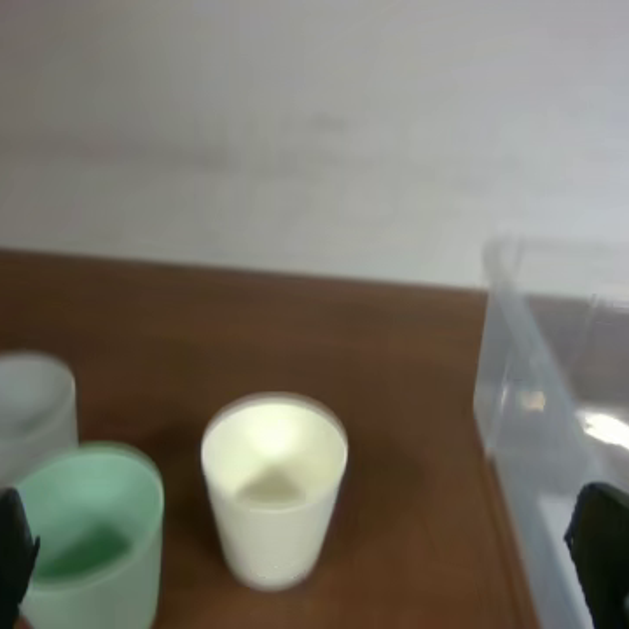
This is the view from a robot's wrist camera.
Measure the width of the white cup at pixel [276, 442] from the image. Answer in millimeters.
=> 64 millimetres
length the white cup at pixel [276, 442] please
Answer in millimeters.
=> 109 millimetres
